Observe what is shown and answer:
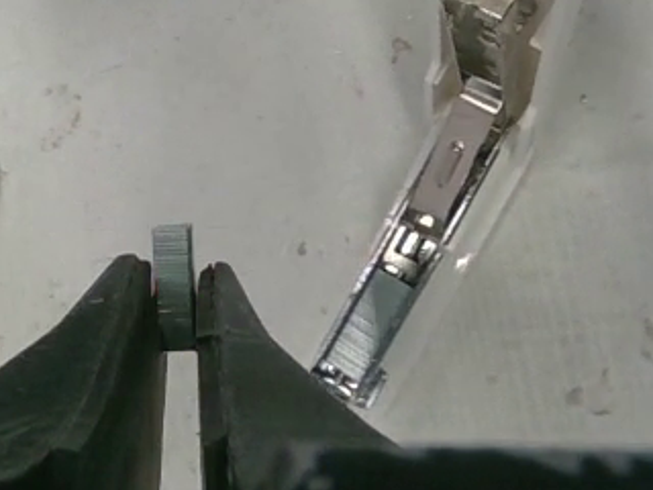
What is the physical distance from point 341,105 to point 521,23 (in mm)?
115

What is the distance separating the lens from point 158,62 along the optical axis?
0.303 meters

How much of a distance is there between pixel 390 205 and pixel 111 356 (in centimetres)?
19.2

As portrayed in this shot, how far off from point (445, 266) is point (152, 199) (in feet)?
0.349

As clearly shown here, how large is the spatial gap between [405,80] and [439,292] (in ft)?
0.224

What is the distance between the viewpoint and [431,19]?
28.0 cm

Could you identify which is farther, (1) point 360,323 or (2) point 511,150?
(1) point 360,323

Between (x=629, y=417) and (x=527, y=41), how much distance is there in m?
0.128

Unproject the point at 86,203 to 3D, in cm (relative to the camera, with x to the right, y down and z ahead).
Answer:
(-8.6, -1.5, 30.9)

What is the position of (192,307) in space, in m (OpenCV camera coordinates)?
(-0.020, 0.009, 0.128)

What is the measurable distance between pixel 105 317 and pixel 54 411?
2.9 centimetres

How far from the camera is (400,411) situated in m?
0.281

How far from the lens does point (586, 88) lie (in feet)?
0.881

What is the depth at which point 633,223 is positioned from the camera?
0.265 metres

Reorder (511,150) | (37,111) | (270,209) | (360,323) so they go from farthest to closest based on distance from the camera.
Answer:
(37,111)
(270,209)
(360,323)
(511,150)

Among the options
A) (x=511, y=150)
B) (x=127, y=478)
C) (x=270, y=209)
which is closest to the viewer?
(x=127, y=478)

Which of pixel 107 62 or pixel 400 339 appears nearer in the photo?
pixel 400 339

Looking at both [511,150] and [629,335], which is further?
[629,335]

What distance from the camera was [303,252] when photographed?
28.9 cm

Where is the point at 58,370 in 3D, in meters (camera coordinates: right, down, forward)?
(-0.028, 0.013, 0.092)

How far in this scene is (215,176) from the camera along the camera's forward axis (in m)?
0.297

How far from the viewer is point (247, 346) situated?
0.103 m

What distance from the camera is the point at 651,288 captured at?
0.866ft
